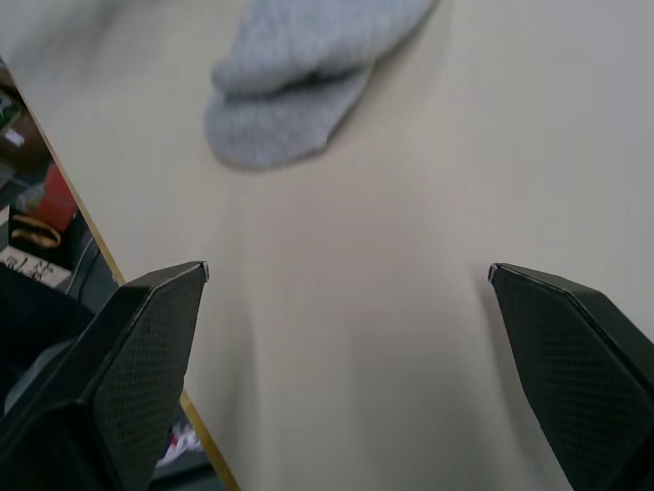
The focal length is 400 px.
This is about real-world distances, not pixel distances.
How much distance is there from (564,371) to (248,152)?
0.140 metres

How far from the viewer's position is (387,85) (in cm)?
15.8

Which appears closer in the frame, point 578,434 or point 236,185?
point 578,434

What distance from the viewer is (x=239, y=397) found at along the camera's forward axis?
4.90 inches

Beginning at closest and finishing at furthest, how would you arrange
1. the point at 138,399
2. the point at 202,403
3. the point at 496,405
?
1. the point at 138,399
2. the point at 496,405
3. the point at 202,403

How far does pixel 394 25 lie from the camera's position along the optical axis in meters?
0.155

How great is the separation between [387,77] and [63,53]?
1.038 ft

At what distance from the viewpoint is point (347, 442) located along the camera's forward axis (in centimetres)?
10.7

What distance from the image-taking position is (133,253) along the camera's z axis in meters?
0.179

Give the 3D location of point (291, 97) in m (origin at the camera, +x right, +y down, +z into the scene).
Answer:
(-0.014, -0.060, 0.165)

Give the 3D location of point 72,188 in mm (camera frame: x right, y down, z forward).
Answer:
(-146, -31, 229)

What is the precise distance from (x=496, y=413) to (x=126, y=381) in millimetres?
80

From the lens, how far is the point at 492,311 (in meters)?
0.104

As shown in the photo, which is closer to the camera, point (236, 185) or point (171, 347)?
point (171, 347)

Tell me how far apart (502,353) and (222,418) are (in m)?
0.084

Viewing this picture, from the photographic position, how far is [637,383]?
56 millimetres

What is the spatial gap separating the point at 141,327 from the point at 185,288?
2.1cm

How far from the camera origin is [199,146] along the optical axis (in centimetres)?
19.2

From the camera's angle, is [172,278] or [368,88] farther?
[368,88]

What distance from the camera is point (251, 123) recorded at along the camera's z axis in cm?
17.0

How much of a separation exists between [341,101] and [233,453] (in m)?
0.128

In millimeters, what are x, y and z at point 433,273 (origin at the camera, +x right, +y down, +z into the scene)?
(31, 9, 114)

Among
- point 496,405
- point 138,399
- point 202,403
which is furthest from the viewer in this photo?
point 202,403
